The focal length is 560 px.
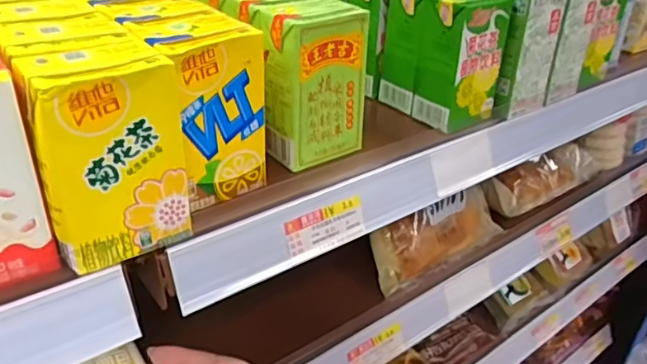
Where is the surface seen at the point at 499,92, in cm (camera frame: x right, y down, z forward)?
(15.7, -8.0, 48.9)

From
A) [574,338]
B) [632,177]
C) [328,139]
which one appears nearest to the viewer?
[328,139]

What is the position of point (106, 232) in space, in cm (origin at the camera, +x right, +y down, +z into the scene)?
(-11.4, 2.7, 29.8)

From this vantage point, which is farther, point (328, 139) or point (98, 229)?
point (328, 139)

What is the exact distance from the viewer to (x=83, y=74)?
0.260m

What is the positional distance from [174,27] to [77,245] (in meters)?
0.133

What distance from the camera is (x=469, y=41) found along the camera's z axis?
439 millimetres

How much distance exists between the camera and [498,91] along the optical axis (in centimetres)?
48.9

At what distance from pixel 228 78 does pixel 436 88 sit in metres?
0.200

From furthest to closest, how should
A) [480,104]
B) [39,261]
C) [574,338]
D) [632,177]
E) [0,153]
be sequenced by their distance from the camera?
1. [574,338]
2. [632,177]
3. [480,104]
4. [39,261]
5. [0,153]

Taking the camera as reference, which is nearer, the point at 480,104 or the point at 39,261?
the point at 39,261

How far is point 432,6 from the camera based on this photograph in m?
0.441

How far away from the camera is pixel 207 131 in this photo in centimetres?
33.6

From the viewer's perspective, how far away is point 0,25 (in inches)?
12.02

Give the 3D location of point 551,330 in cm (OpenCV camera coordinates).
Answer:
(33.1, 21.6, 79.6)

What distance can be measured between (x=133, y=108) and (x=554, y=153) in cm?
55.4

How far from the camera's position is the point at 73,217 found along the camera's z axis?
0.284 metres

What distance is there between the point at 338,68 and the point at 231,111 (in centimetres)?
9.1

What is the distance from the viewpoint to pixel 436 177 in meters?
0.441

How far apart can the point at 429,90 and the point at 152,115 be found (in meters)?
0.257

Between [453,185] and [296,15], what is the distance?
0.189m

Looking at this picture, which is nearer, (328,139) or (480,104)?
(328,139)

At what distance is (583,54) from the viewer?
54.9 cm
